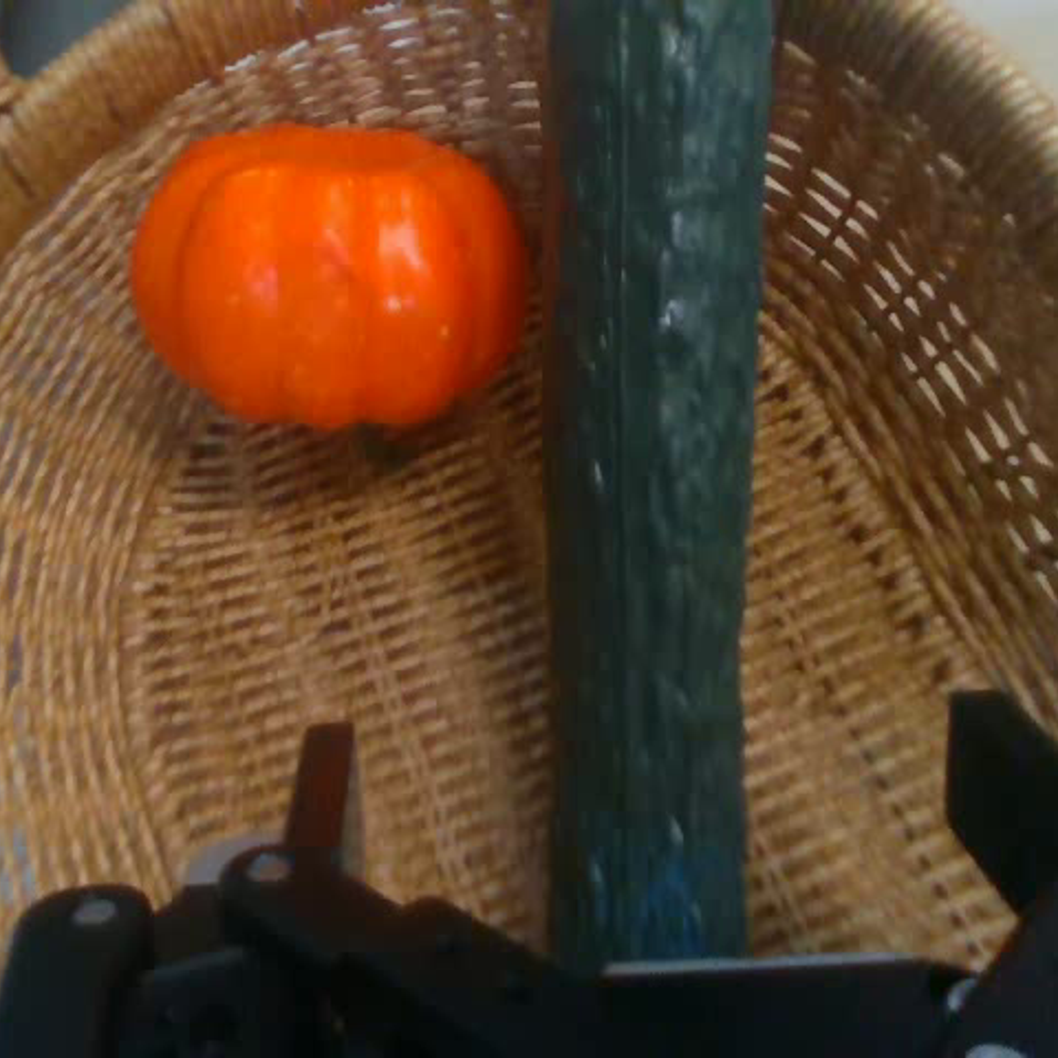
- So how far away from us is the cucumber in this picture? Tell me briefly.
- That's 22.2 cm.
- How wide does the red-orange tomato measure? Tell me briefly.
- Around 7.8 cm across.
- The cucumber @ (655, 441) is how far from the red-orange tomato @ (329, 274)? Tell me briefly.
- Looks like 7.1 cm.
